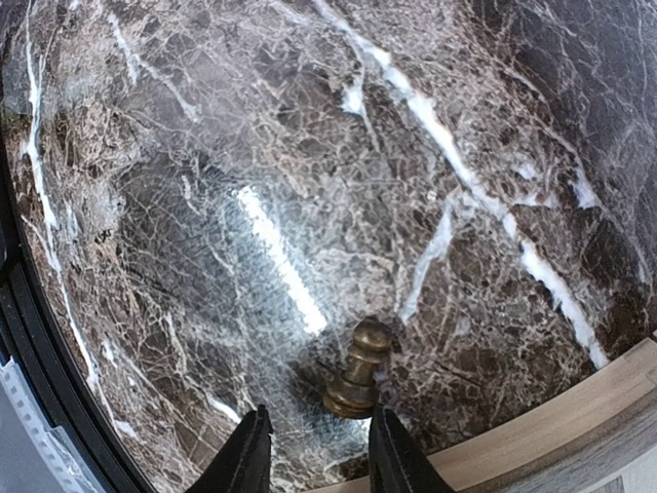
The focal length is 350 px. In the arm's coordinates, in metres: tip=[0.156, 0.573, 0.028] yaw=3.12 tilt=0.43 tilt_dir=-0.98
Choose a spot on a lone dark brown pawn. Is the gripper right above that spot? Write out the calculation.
Lone dark brown pawn: pixel (359, 382)
Where the gripper would land: (326, 413)
Offset right in the picture ≈ 0.010 m
Offset up in the picture ≈ 0.011 m
Picture right, in the arm's axes = (cos(yaw), sin(yaw)) = (cos(3.12), sin(3.12)) = (-1.000, 0.022)
Picture up, in the arm's axes = (-sin(yaw), cos(yaw)) = (-0.022, -1.000)
Move = offset right × picture right + offset up × picture up = 0.010 × (-1.000, 0.022) + 0.011 × (-0.022, -1.000) = (-0.010, -0.011) m
Target = tip + move = (0.156, 0.573) + (-0.010, -0.011) = (0.146, 0.562) m
Distance to move = √((-0.010)² + (-0.011)²) = 0.015 m
Lined up (within 0.02 m)? 0.015 < 0.02, so yes
